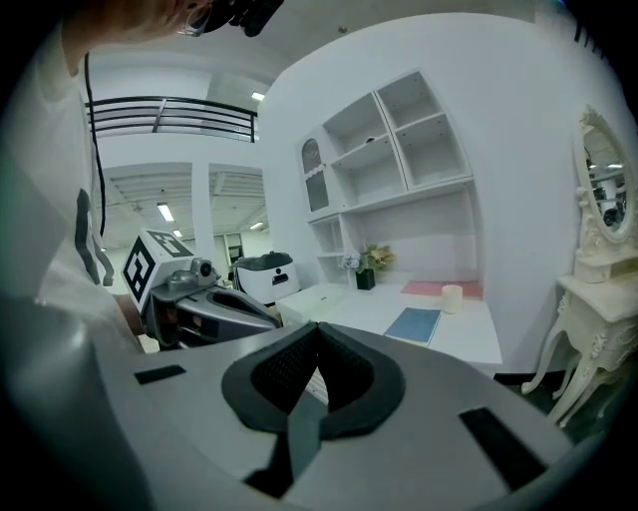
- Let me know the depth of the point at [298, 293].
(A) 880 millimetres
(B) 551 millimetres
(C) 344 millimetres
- A
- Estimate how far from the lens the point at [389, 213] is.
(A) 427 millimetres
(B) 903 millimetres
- B
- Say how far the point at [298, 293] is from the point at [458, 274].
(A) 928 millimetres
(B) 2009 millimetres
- A
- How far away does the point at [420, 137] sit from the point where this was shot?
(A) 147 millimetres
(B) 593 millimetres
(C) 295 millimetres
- B
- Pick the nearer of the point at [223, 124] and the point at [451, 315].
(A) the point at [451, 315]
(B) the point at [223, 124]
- A
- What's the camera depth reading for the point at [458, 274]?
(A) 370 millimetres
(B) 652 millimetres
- B
